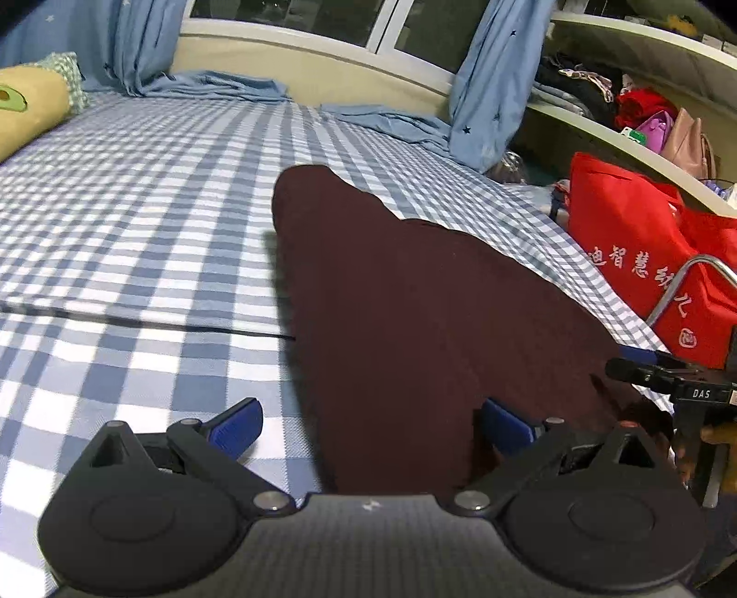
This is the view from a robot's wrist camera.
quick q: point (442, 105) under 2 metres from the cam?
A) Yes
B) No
A
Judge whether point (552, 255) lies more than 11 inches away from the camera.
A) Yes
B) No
A
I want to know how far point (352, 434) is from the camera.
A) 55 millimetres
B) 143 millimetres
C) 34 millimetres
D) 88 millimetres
B
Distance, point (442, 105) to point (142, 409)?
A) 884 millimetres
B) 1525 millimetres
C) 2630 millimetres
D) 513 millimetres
B
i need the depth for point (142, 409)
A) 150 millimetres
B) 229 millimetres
A
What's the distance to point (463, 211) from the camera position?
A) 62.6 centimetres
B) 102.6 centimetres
A
